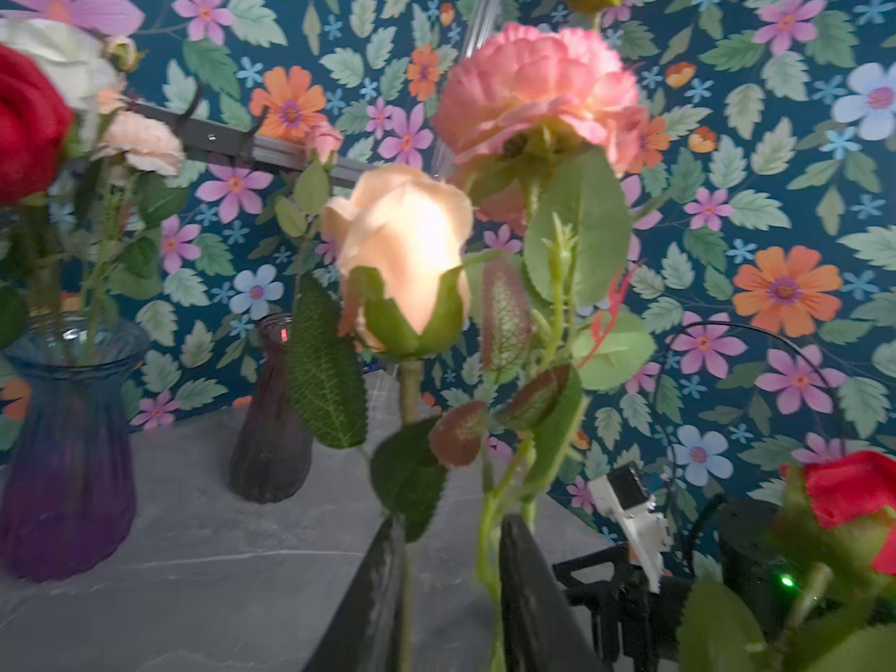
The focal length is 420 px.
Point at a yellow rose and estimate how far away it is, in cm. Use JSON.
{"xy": [398, 228], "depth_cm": 12.4}
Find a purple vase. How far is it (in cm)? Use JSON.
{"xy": [67, 510], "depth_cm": 38.4}
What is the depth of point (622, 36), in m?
0.69
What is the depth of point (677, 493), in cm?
68.9
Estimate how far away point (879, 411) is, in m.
0.54
